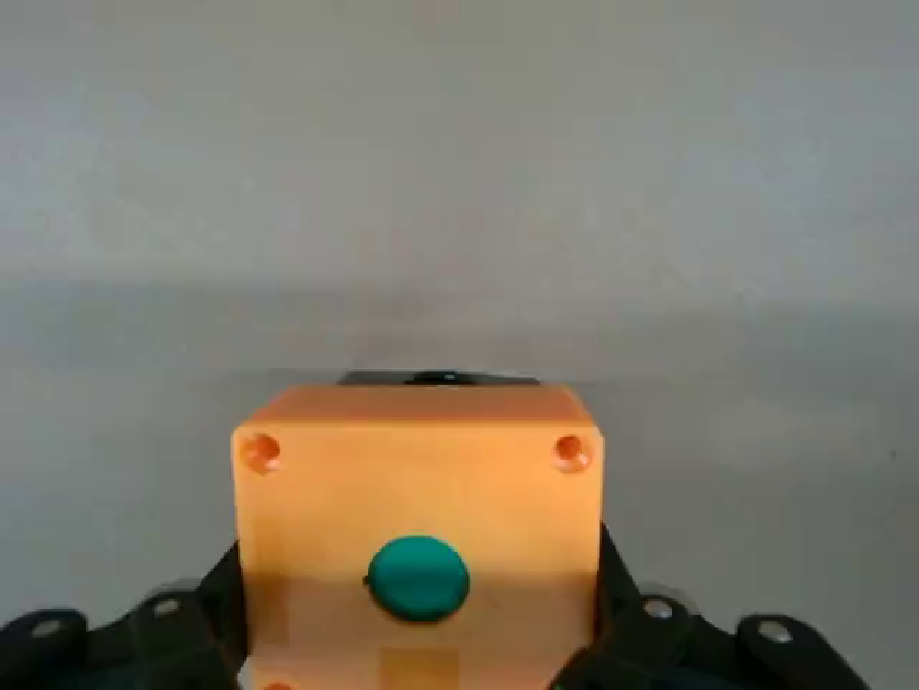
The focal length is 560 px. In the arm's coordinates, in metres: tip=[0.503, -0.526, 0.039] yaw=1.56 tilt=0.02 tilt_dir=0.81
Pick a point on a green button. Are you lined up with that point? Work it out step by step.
Green button: pixel (418, 580)
Going straight down, the gripper lands at: (432, 533)
Offset right in the picture ≈ -0.001 m
Offset up in the picture ≈ 0.007 m, ignoring height (the point only appears below the landing spot because of the viewpoint)
Picture right, in the arm's axes = (cos(yaw), sin(yaw)) = (cos(1.56), sin(1.56)) = (0.011, 1.000)
Picture up, in the arm's axes = (-sin(yaw), cos(yaw)) = (-1.000, 0.011)
Move = offset right · picture right + offset up · picture up = -0.001 · (0.011, 1.000) + 0.007 · (-1.000, 0.011) = (-0.007, -0.001) m
New position = tip + move = (0.503, -0.526) + (-0.007, -0.001) = (0.496, -0.527) m
Length of the move = √((-0.007)² + (-0.001)²) = 0.007 m
Lined up (within 0.02 m)? 0.007 < 0.02, so yes
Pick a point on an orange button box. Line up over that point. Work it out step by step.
Orange button box: pixel (418, 503)
Going straight down, the gripper lands at: (432, 533)
Offset right in the picture ≈ 0.000 m
Offset up in the picture ≈ 0.024 m
Picture right, in the arm's axes = (cos(yaw), sin(yaw)) = (cos(1.56), sin(1.56)) = (0.011, 1.000)
Picture up, in the arm's axes = (-sin(yaw), cos(yaw)) = (-1.000, 0.011)
Move = offset right · picture right + offset up · picture up = 0.000 · (0.011, 1.000) + 0.024 · (-1.000, 0.011) = (-0.024, 0.000) m
New position = tip + move = (0.503, -0.526) + (-0.024, 0.000) = (0.479, -0.526) m
Length of the move = √((-0.024)² + 0.000²) = 0.024 m
Already lined up (within 0.02 m)? 0.024 ≥ 0.02, so no
